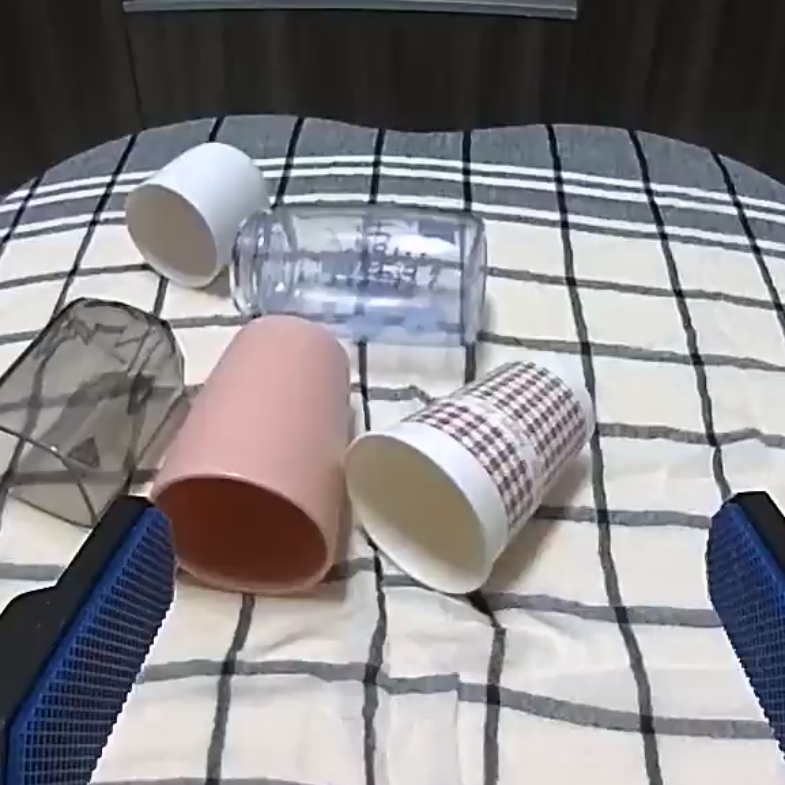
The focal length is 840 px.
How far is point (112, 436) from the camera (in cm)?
34.0
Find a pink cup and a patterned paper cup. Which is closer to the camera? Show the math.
Pink cup: pixel (272, 391), depth ≈ 32.6 cm
Patterned paper cup: pixel (453, 482), depth ≈ 28.7 cm
Depths: 28.7 < 32.6
Answer: patterned paper cup
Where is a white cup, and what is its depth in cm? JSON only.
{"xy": [189, 212], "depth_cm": 43.5}
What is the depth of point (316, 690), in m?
0.287
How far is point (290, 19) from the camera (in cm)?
101.6
